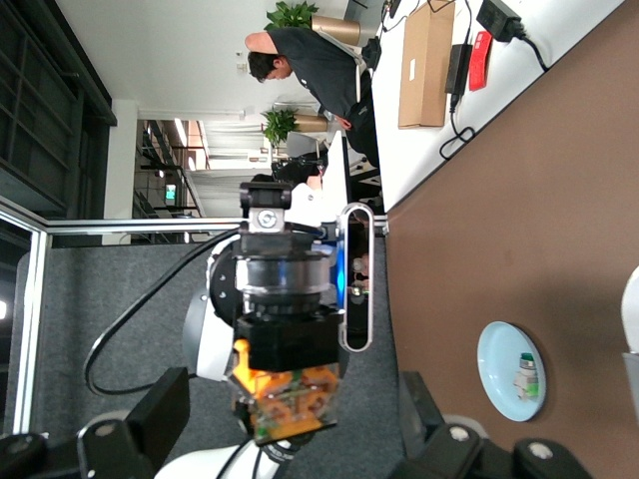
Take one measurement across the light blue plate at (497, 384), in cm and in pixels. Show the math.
Physical size ≈ 18.1 cm
Edge pixels: (497, 322), (525, 420)
Size in pixels = sqrt((525 - 497)^2 + (420 - 322)^2) = 102 px
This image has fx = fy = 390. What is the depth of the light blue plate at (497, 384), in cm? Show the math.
Distance = focal length * physical size / size in pixels = 390 * 18.1 / 102 = 69.2 cm
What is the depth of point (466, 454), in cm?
9.8
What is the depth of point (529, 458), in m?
0.095
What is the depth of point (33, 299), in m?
1.170
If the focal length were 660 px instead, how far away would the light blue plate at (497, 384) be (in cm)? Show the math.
Distance = focal length * physical size / size in pixels = 660 * 18.1 / 102 = 117.1 cm
